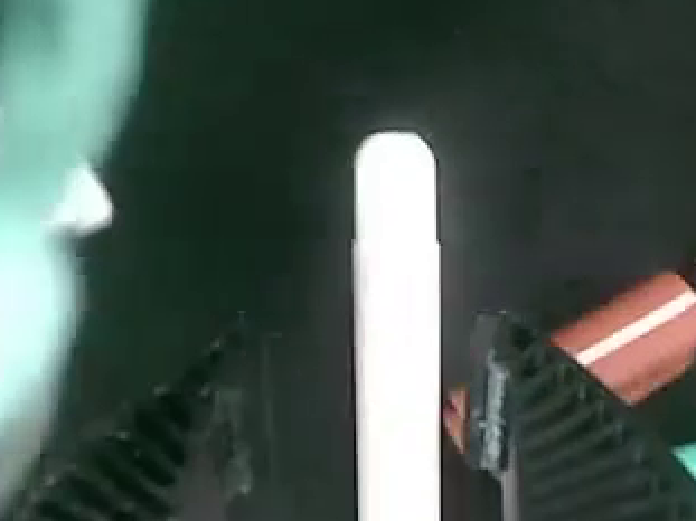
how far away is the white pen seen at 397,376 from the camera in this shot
about 12.7 cm

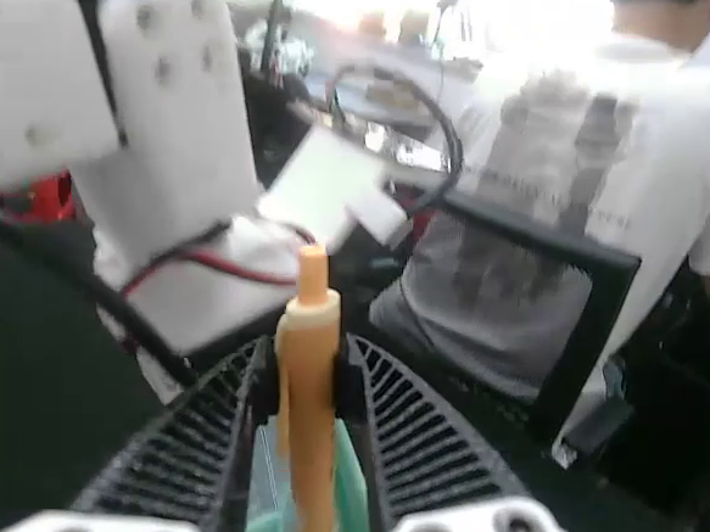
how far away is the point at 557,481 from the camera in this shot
about 46.4 cm

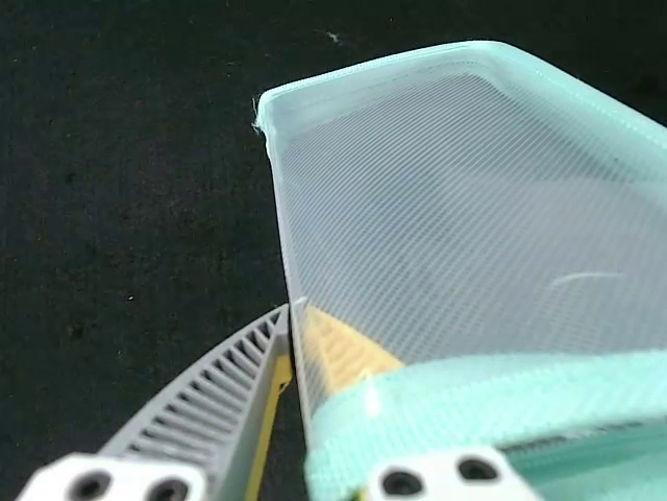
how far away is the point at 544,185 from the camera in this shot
about 18.2 cm

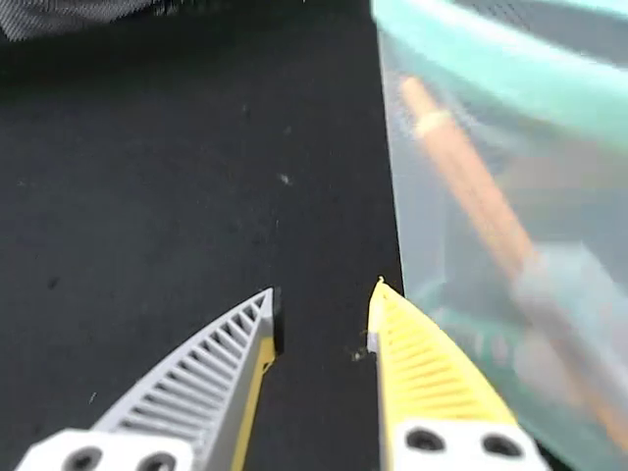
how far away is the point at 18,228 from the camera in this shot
about 32.0 cm

